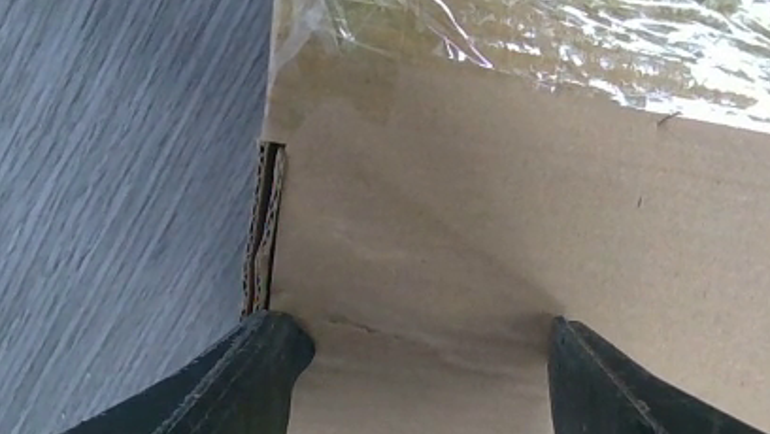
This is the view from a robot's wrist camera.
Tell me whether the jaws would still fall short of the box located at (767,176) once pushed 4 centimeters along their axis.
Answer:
No
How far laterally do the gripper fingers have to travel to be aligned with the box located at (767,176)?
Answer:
6.7 centimeters right
